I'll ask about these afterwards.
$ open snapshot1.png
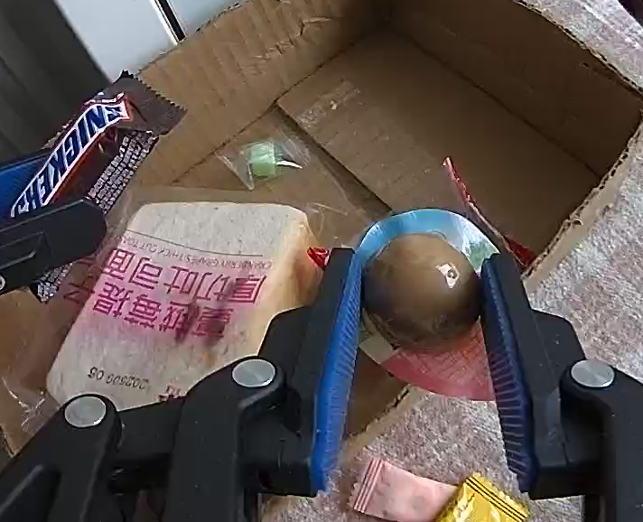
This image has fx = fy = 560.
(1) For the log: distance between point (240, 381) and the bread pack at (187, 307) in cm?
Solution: 10.4
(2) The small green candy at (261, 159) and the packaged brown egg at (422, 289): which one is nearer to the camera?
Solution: packaged brown egg
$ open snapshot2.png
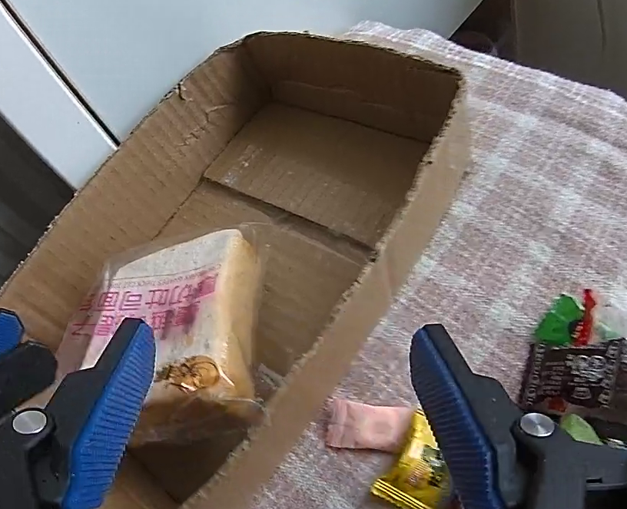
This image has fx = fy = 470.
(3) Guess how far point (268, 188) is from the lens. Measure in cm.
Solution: 28.5
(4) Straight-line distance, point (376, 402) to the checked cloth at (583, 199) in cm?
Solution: 15.1
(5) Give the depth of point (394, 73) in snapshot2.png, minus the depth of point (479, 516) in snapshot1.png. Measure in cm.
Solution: 6.1
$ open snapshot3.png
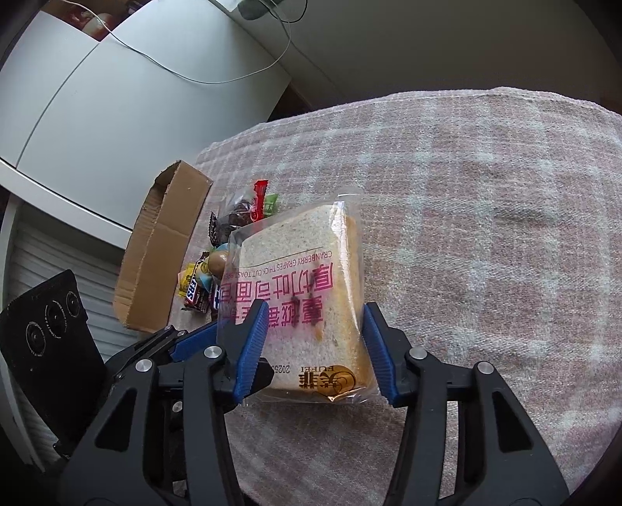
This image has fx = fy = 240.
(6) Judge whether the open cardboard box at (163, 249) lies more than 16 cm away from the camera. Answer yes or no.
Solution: Yes.
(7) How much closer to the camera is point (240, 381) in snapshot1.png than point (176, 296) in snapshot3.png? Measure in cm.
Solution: 20.4
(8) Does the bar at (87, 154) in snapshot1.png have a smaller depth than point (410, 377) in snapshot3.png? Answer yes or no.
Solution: No.
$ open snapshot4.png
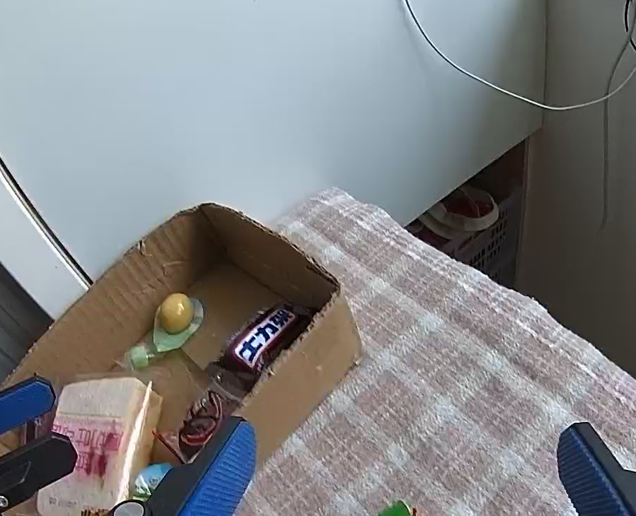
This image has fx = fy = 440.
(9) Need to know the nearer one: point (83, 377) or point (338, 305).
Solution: point (338, 305)
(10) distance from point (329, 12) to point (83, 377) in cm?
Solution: 33.3
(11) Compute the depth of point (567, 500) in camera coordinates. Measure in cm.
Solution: 16.5
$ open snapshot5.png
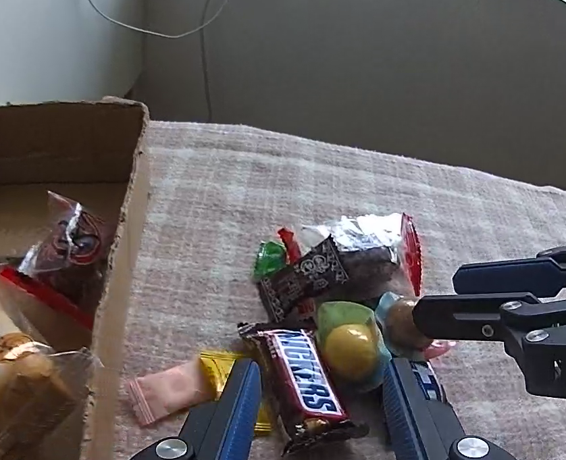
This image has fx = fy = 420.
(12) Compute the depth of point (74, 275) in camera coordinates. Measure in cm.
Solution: 18.3
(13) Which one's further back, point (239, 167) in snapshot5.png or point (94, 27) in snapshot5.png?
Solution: point (94, 27) in snapshot5.png
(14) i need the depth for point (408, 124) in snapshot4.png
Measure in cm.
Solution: 44.1
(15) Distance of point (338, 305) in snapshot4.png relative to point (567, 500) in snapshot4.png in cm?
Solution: 15.6
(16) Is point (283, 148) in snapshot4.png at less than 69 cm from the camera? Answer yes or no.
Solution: Yes.
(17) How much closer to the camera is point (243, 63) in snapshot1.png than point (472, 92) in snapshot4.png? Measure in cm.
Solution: 21.9
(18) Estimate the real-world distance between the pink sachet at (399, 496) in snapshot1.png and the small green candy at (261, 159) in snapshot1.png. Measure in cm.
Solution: 15.6
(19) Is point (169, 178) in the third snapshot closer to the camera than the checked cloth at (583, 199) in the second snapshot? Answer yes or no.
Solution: No.
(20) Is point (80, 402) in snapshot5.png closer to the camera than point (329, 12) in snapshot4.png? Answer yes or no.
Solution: Yes.
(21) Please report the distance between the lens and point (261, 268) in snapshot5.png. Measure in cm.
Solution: 23.6
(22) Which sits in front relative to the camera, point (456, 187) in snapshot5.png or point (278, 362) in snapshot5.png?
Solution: point (278, 362) in snapshot5.png
